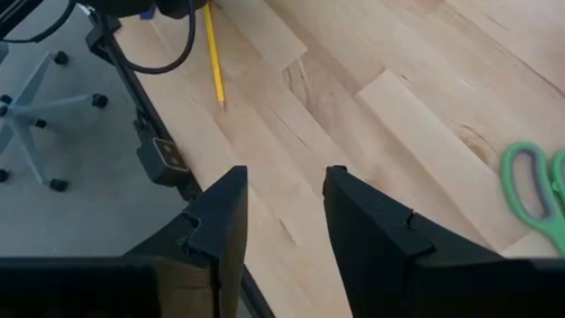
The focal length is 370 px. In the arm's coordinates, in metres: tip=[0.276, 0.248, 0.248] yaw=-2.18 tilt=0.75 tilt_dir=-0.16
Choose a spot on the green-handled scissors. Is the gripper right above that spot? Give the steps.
Green-handled scissors: at (550, 183)
Where the gripper would land: (372, 217)
Error right in the picture ≈ 0.146 m
Error up in the picture ≈ 0.025 m
Picture right, in the arm's axes = (cos(yaw), sin(yaw)) = (cos(-2.18), sin(-2.18)) = (-0.572, -0.820)
Picture up, in the arm's axes = (-sin(yaw), cos(yaw)) = (0.820, -0.572)
Move = error right × picture right + error up × picture up = 0.146 × (-0.572, -0.820) + 0.025 × (0.820, -0.572) = (-0.063, -0.134) m
Goal = tip + move = (0.276, 0.248) + (-0.063, -0.134) = (0.213, 0.114) m
Length of the move = √((-0.063)² + (-0.134)²) = 0.148 m
Lined up (within 0.02 m)? 0.148 ≥ 0.02, so no
